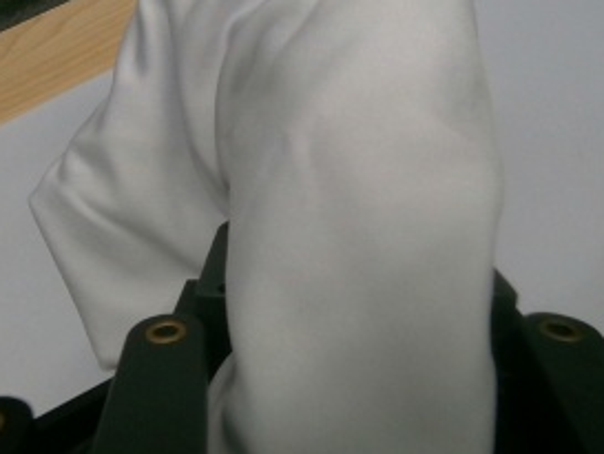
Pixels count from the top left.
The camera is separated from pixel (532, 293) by 26.2 cm.
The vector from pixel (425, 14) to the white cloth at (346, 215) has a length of 4.1 cm.
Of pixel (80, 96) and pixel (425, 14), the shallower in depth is pixel (425, 14).
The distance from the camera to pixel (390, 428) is 6.9 cm.
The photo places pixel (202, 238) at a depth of 13.8 cm.
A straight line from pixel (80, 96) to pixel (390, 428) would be 29.3 cm long.
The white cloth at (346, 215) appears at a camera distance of 7.6 cm.
